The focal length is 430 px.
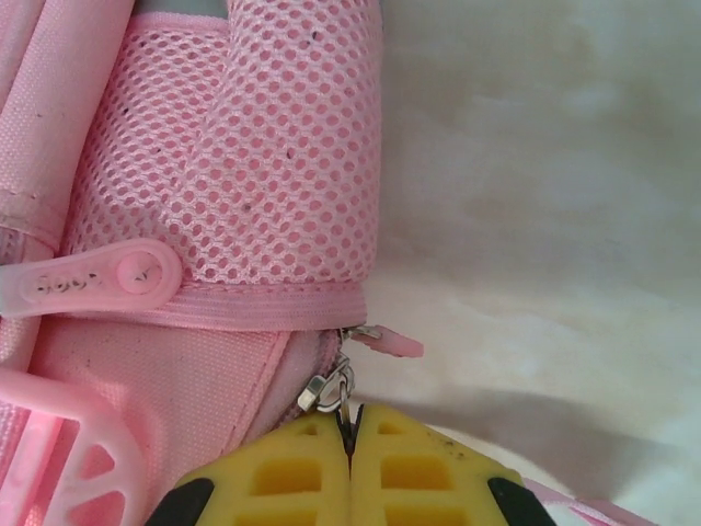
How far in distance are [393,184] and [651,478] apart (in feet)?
0.452

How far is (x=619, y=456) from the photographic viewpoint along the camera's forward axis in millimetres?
150

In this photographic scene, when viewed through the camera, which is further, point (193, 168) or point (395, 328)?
point (395, 328)

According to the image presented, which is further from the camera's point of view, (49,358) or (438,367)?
(438,367)

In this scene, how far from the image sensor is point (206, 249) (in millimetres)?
79

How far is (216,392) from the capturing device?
80mm

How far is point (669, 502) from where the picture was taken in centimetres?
14.7

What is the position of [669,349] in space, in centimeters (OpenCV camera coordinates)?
(11.1, 2.8, 14.8)

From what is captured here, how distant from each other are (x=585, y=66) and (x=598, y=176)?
0.040 metres

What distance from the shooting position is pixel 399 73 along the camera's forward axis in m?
0.165

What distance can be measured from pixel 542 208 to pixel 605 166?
1.02 inches

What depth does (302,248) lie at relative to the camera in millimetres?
83

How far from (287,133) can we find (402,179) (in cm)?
8.7

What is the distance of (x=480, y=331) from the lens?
0.520ft

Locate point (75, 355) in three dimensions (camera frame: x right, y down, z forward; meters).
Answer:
(-0.051, 0.016, 0.079)

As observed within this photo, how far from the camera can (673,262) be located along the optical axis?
0.148 metres

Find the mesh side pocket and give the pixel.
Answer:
[253, 144]

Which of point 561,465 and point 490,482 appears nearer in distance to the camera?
point 490,482
